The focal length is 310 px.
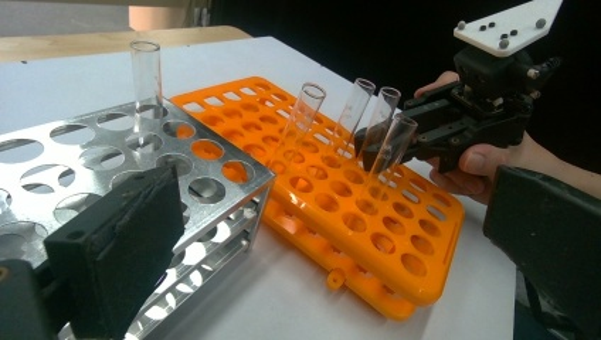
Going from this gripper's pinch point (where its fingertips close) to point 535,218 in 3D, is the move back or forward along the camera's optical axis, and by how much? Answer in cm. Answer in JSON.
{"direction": "back", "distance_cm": 4.0}

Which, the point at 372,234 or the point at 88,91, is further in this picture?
the point at 88,91

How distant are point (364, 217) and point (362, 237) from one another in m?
0.019

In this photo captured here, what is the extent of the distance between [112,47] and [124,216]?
0.460m

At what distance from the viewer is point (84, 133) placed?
0.538 feet

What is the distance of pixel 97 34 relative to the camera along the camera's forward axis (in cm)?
42.8

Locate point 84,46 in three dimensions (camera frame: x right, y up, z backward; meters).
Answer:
(-0.286, 0.165, -0.406)

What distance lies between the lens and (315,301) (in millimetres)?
206

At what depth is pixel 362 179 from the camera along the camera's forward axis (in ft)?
0.813

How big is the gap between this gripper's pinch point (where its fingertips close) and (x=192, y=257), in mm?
85

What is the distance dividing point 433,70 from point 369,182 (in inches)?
37.12

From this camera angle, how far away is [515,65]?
0.208 meters

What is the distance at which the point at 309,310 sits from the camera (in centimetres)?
20.0

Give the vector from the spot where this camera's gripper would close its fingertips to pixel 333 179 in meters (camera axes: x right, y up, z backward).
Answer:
(0.016, -0.001, -0.120)

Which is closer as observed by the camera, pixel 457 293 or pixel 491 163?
pixel 491 163

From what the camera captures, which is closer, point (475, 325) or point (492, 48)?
point (492, 48)

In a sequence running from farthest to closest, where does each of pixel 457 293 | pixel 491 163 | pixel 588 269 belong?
pixel 457 293 > pixel 491 163 > pixel 588 269

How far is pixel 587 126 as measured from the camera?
33.75 inches

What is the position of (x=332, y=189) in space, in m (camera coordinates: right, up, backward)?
(0.026, -0.015, -0.233)

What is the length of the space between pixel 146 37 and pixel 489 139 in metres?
0.491

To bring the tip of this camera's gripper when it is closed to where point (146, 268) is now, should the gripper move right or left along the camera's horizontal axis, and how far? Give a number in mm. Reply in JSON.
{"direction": "left", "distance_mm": 46}

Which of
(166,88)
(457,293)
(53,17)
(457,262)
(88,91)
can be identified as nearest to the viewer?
(457,293)

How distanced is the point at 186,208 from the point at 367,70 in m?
1.130

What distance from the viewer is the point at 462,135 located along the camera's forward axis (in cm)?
23.0

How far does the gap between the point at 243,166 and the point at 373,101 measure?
1.237 ft

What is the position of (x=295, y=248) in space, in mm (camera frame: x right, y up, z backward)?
(-2, -61, -235)

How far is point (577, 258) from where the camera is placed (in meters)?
0.063
